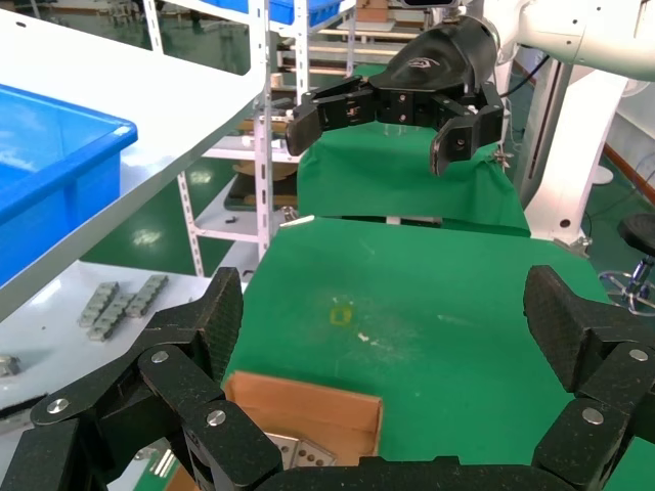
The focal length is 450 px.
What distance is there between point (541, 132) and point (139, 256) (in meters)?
1.892

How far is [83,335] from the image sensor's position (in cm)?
79.4

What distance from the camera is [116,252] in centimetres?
223.5

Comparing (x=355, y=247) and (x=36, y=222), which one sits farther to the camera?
(x=355, y=247)

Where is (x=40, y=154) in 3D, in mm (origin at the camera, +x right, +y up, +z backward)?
(-259, 82, -416)

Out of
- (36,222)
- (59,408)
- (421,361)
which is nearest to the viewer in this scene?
(59,408)

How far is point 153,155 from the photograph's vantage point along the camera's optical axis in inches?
18.72

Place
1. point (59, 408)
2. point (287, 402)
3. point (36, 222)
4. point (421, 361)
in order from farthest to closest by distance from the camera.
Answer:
point (421, 361) > point (287, 402) > point (36, 222) > point (59, 408)

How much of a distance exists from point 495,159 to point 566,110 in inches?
23.78

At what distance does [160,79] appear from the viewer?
656mm

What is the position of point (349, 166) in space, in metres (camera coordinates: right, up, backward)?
(0.069, 0.238, -1.344)

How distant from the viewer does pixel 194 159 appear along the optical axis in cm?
51.7

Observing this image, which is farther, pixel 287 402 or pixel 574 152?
pixel 574 152

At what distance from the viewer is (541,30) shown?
0.525 metres

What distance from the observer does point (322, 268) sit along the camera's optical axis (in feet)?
2.558

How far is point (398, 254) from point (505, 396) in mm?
329

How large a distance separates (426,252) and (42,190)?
0.650 m

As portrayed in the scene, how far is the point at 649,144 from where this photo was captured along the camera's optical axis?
9.339 feet

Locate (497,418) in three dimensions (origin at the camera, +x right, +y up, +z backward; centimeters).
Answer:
(21.1, -21.4, -53.4)

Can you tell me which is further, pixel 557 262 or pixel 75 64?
pixel 557 262

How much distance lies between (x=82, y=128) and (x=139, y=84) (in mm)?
275

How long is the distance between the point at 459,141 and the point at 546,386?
0.445m

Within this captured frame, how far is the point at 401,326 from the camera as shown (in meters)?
0.665
